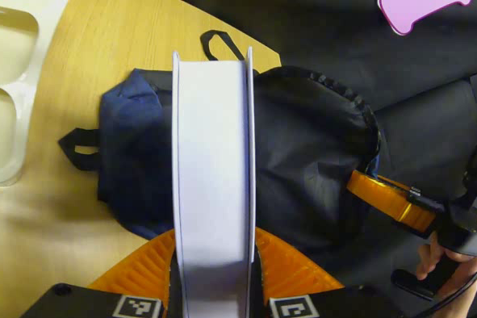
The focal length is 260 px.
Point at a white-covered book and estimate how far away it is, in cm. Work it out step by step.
Pixel: (213, 179)
Edge pixels: (172, 197), (253, 196)
Size in pixels = √((253 − 172)² + (197 − 196)²) = 81 px
Real size ≈ 3.8 cm
Distance = focal length × real size / size in pixels = 260 × 3.8 / 81 = 12.2 cm
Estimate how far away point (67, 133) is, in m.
0.293
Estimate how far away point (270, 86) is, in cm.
29.4
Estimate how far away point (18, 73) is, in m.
0.148
